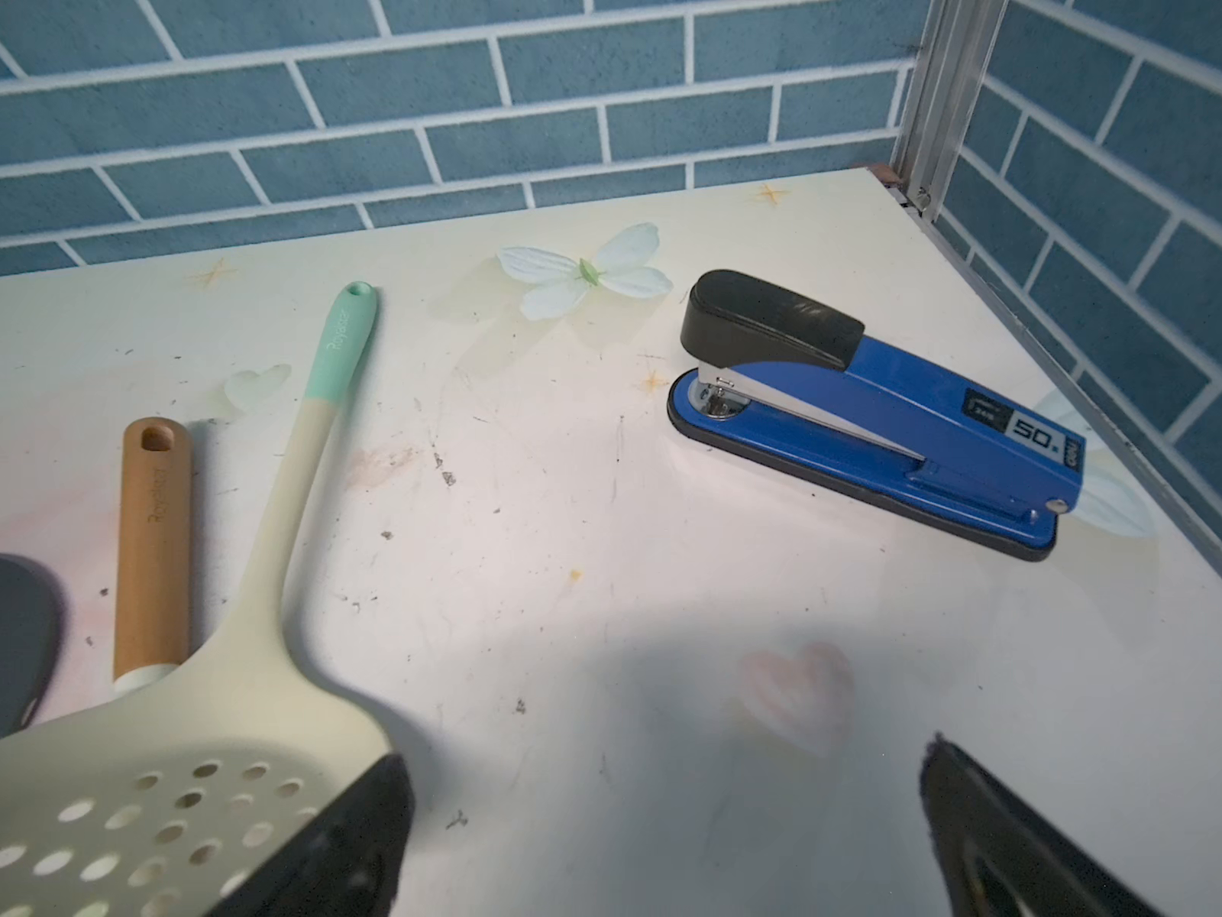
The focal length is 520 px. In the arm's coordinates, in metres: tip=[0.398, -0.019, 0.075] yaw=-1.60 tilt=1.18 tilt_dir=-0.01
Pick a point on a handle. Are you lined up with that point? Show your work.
Handle: at (154, 536)
Spot straight below the gripper: (669, 832)
Error right in the picture ≈ -0.194 m
Error up in the picture ≈ 0.086 m
Picture right, in the arm's axes = (cos(yaw), sin(yaw)) = (cos(-1.60), sin(-1.60)) = (-0.029, -1.000)
Picture up, in the arm's axes = (-sin(yaw), cos(yaw)) = (1.000, -0.029)
Move = error right * picture right + error up * picture up = -0.194 * (-0.029, -1.000) + 0.086 * (1.000, -0.029) = (0.092, 0.192) m
Goal = tip + move = (0.398, -0.019) + (0.092, 0.192) = (0.490, 0.173) m
Length of the move = sqrt(0.092^2 + 0.192^2) = 0.213 m
Lined up (within 0.02 m)? 0.213 >= 0.02, so no
